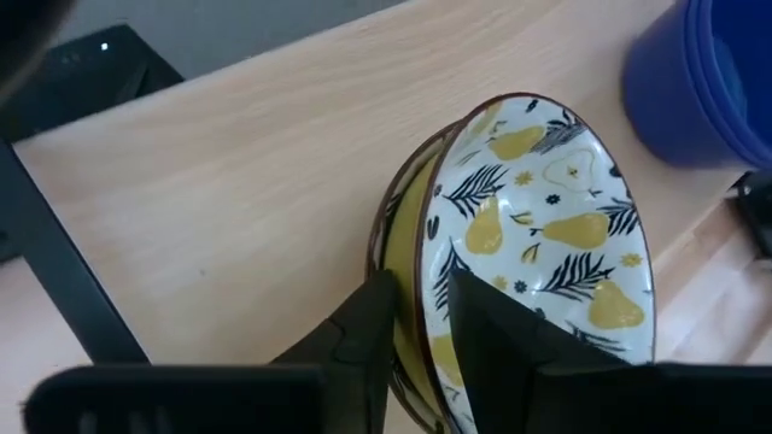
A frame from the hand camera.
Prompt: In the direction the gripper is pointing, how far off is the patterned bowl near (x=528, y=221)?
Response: Still 5.1 centimeters.

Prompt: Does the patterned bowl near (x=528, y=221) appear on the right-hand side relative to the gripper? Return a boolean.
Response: true

